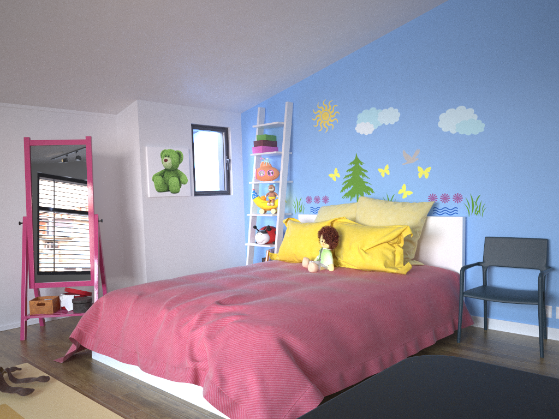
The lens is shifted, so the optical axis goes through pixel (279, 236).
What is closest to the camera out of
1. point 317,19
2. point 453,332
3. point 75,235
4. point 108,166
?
point 453,332

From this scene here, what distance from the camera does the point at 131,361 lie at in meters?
2.60

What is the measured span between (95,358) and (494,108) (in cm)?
312

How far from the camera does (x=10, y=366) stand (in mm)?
2960

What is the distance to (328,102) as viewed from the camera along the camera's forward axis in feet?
14.0

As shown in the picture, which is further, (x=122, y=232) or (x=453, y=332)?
(x=122, y=232)

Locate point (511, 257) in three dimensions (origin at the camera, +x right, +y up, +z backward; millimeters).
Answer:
(1565, -143, -3264)

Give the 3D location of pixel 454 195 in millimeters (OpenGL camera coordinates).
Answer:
(1292, 303, -3570)

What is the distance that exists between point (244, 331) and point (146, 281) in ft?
7.84

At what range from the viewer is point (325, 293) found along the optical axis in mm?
2640

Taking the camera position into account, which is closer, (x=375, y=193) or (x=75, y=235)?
(x=75, y=235)

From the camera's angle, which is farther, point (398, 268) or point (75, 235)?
point (75, 235)

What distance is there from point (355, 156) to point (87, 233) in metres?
2.25

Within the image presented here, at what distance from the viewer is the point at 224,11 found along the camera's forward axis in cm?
304

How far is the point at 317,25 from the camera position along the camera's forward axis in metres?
3.47

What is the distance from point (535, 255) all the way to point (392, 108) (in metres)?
1.54

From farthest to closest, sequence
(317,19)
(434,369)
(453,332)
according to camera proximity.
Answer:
(317,19) > (453,332) > (434,369)

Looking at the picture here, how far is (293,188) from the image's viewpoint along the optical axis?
4.62 m

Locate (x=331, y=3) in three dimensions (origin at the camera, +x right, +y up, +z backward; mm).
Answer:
(345, 1543, -3198)

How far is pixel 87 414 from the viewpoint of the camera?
2266 millimetres

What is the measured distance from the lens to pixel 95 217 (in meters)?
3.68

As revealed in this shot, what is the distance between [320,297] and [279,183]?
2.28 m

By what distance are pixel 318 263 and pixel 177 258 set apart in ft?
5.42
